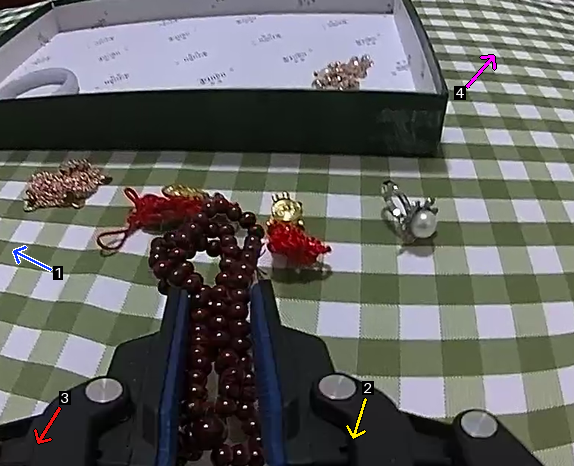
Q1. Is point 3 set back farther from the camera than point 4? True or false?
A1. False.

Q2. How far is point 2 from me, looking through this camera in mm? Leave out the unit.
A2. 69

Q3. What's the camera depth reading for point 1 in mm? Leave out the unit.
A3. 184

